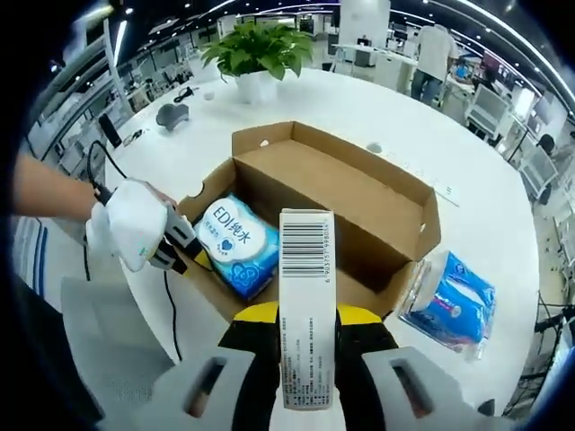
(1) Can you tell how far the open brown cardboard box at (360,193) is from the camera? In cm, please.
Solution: I'd say 25.6 centimeters.
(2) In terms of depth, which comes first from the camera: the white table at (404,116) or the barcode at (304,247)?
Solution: Pretty sure it's the barcode.
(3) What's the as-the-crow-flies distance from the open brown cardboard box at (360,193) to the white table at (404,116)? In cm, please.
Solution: Around 50.7 centimeters, point to point.
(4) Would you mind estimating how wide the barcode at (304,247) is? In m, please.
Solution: Around 0.023 meters across.
